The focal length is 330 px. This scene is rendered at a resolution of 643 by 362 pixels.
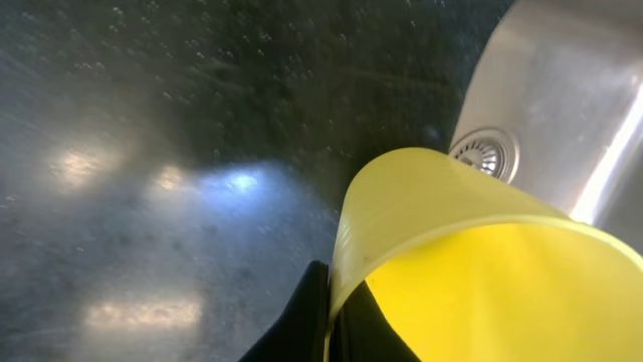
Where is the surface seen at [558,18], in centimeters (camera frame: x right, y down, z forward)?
(11.2, -7.5, 14.9)

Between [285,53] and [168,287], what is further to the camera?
[168,287]

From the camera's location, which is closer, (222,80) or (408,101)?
(222,80)

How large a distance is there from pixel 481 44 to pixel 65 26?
0.521 ft

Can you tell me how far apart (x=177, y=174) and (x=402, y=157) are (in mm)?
94

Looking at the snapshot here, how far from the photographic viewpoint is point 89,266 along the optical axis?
0.133m

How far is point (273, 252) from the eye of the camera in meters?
0.155

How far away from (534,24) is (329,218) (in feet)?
0.426

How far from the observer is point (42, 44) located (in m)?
0.102

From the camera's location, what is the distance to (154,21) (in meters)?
0.108

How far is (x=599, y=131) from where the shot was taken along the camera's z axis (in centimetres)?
17.9

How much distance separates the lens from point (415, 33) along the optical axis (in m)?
0.134

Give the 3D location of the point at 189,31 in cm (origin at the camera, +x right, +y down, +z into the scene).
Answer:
(-4.3, -5.2, 11.2)

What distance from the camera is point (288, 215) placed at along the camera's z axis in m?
0.149

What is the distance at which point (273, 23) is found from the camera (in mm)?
118

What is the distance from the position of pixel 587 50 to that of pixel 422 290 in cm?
14.2

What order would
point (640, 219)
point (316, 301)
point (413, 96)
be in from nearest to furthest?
point (316, 301)
point (413, 96)
point (640, 219)

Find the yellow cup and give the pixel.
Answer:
(472,262)
